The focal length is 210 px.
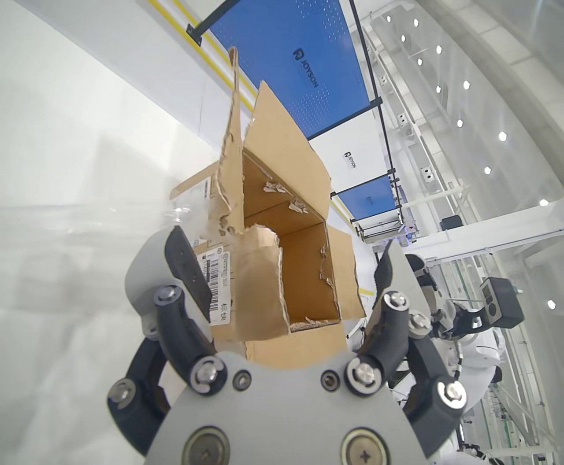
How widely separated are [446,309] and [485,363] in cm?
15.9

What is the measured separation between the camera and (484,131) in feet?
14.725

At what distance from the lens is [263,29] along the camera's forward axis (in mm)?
1626

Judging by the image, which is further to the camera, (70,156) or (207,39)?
(207,39)

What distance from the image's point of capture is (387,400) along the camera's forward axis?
2.15 inches

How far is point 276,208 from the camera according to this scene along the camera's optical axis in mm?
423

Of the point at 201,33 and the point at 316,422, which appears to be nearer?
the point at 316,422

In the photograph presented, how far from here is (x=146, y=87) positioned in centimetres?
109.7

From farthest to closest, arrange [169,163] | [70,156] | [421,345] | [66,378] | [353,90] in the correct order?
[353,90]
[169,163]
[70,156]
[66,378]
[421,345]

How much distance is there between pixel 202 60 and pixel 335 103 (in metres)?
1.344

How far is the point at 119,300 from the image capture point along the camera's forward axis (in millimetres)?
247

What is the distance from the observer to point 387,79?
522.2 cm

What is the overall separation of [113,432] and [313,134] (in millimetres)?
2815

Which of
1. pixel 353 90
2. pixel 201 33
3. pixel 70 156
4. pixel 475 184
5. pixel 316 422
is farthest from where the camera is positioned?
pixel 475 184

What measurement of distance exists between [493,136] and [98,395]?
265.41 inches

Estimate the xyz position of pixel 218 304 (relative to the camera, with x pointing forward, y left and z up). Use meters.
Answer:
(0.215, 0.070, -0.075)

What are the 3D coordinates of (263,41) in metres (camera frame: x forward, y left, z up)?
(1.698, 0.204, 1.613)

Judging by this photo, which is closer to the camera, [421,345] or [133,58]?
[421,345]

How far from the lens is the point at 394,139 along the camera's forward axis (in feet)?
17.482

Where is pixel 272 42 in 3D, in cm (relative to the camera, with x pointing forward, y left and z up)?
(171.0, 13.0, 161.6)

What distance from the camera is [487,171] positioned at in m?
4.845

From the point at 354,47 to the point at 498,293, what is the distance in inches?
89.55

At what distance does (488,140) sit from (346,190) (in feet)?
12.937
